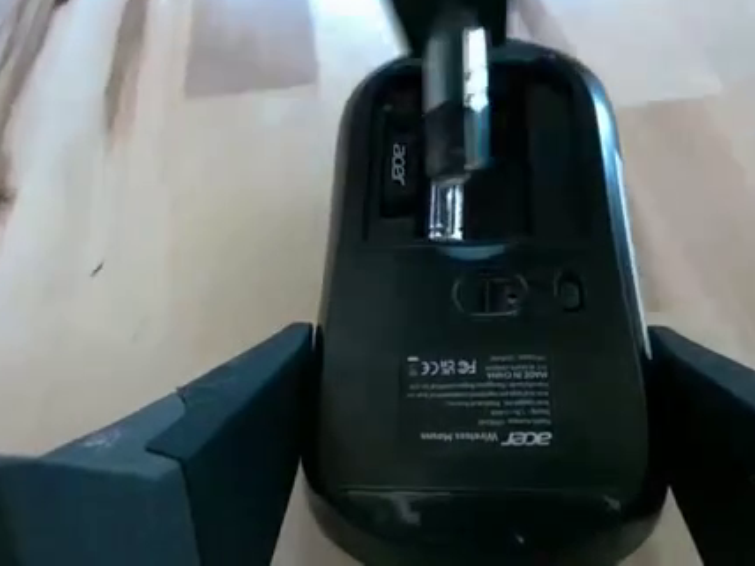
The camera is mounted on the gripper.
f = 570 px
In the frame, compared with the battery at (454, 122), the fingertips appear lower.
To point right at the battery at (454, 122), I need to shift 5 millimetres left and 42 millimetres up.
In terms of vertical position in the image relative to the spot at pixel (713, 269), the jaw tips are further down.
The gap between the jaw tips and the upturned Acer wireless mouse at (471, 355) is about 19 millimetres.
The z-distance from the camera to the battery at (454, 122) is 105 millimetres.
